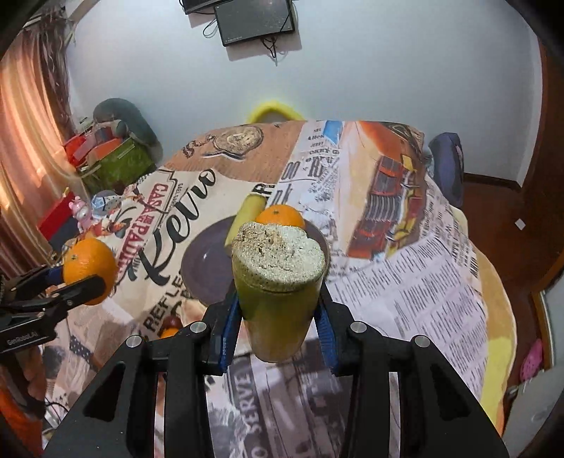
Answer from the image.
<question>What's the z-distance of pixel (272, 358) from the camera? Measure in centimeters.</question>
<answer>11.9 centimeters, roughly.</answer>
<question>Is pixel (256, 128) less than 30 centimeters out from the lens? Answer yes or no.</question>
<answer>no</answer>
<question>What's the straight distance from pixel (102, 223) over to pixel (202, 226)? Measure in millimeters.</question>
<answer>My estimate is 235 millimeters.</answer>
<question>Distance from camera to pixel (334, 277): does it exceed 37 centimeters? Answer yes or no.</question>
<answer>no</answer>
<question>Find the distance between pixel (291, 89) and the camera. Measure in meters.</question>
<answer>Around 1.024 meters.</answer>
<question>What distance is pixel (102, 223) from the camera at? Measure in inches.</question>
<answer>Close to 13.7 inches.</answer>
